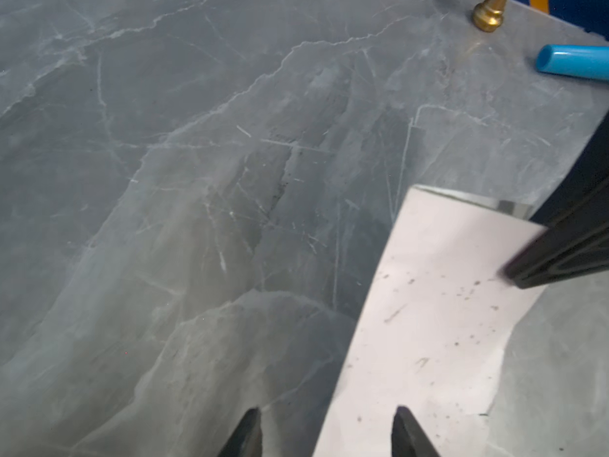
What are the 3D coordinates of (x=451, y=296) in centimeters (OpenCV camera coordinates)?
(5.8, 2.5, 12.5)

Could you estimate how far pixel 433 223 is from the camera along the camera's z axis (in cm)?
10.8

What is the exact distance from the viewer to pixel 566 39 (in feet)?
1.12

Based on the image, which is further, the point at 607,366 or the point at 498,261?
the point at 607,366

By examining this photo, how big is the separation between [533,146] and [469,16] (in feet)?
0.50

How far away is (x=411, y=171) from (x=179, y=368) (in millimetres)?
180

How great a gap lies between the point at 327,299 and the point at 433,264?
0.249 ft

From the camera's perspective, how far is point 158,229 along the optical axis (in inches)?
7.22

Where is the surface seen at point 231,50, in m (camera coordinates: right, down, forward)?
(-0.052, -0.122, 0.250)

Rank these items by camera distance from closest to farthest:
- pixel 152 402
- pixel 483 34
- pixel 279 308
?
pixel 152 402, pixel 279 308, pixel 483 34

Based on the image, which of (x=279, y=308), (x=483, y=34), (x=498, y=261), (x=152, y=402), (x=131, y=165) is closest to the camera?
(x=498, y=261)

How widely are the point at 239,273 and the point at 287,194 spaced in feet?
0.18

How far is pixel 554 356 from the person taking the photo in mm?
184

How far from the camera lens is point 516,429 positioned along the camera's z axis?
0.538 feet

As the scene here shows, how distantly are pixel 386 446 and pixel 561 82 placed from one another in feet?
1.15

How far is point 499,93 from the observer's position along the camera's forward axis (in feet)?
0.92

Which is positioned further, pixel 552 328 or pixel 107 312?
pixel 552 328

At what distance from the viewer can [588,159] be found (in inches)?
3.91

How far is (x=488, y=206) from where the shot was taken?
0.357ft

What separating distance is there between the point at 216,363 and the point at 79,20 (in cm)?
23.5

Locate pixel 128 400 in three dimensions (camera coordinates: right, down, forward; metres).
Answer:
(-0.076, 0.070, 0.148)

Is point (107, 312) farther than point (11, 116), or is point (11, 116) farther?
point (11, 116)

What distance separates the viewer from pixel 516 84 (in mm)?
291
